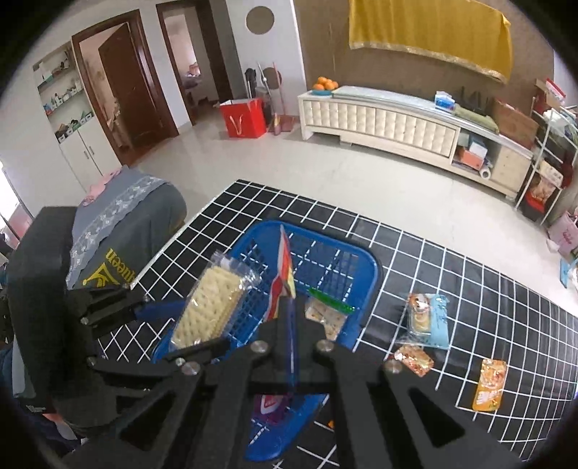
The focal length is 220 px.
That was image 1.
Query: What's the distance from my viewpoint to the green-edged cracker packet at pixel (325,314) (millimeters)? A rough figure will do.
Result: It's roughly 292 mm from the lens.
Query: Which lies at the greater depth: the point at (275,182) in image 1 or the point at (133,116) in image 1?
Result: The point at (133,116) in image 1 is the more distant one.
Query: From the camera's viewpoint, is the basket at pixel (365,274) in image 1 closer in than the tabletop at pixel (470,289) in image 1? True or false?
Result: true
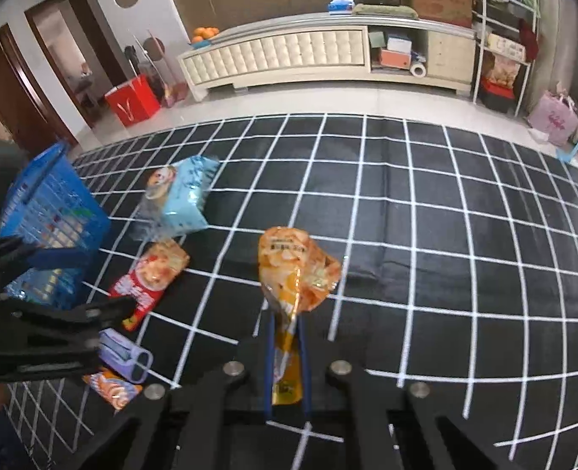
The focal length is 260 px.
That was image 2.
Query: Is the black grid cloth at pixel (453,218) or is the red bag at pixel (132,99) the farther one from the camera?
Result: the red bag
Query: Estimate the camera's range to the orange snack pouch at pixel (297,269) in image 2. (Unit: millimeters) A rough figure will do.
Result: 120 mm, roughly.
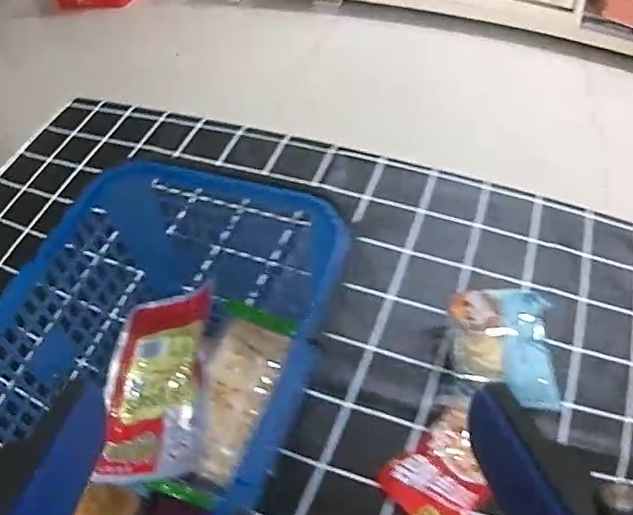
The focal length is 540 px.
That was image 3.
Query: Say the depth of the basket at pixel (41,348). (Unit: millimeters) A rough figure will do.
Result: 304 mm from the camera.
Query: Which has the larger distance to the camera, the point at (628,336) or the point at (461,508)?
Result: The more distant is the point at (628,336).
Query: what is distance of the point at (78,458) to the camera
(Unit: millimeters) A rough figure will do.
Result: 95 mm.
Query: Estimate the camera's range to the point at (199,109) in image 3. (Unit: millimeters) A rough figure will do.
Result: About 1324 mm.
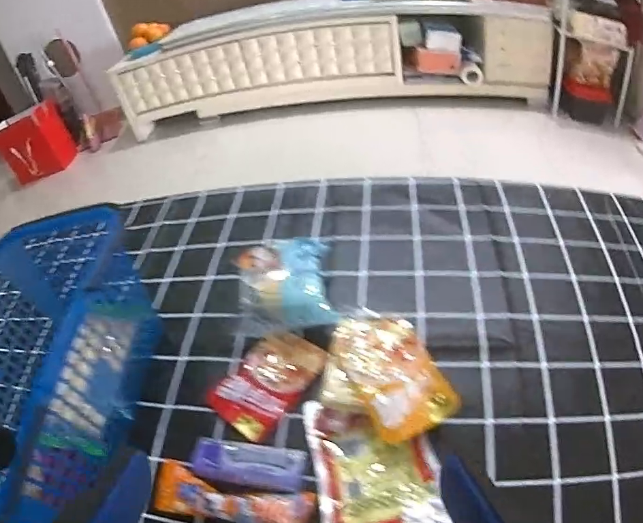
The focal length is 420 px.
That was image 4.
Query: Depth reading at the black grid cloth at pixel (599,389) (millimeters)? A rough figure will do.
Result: Somewhere near 271 mm.
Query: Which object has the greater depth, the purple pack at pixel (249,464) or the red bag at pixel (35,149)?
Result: That's the red bag.
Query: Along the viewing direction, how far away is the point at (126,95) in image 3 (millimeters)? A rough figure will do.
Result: Somewhere near 1401 mm.
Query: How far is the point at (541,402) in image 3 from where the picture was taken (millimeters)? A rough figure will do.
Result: Close to 326 mm.
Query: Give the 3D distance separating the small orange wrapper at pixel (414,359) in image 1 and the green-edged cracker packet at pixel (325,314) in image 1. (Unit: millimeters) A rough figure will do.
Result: Around 161 mm, point to point.
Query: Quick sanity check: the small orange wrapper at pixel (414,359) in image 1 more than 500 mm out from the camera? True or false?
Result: false
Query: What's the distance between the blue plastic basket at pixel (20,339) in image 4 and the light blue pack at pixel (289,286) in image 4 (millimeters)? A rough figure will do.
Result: The distance is about 286 mm.
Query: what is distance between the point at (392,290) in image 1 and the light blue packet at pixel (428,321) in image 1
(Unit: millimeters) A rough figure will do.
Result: ~92 mm
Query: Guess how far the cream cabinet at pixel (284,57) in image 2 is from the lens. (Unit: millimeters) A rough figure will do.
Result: About 1218 mm from the camera.
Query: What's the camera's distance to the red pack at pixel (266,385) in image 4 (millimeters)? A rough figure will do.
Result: Its depth is about 315 mm.
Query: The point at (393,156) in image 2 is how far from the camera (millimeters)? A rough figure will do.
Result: About 247 mm.
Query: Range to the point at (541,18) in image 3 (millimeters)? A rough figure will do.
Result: The point at (541,18) in image 3 sits about 1357 mm away.
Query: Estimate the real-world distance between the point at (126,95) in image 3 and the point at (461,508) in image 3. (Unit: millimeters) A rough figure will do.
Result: Close to 1407 mm.
